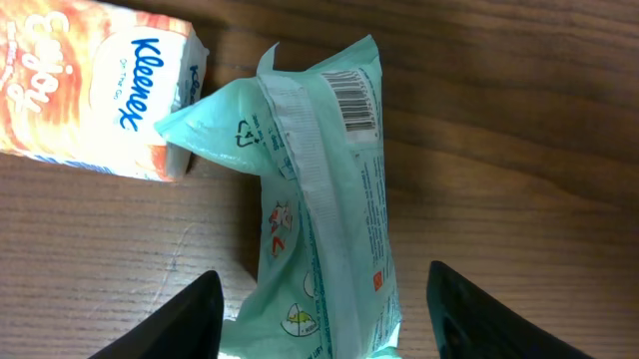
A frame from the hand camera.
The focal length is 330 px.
**What's the sideways direction that gets the gripper in line with the orange box near x=103, y=61?**
left

**Going by the image alone, is the pale green packet near x=287, y=126 on the right or the left of the orange box near x=103, y=61?**
right

**Starting at the orange box near x=103, y=61 in the picture, would you move down or up to reach the pale green packet near x=287, y=126?**
down

**Advancing 0.74 in: do the gripper fingertips pass the orange box near x=103, y=61? Answer yes or no.**
no

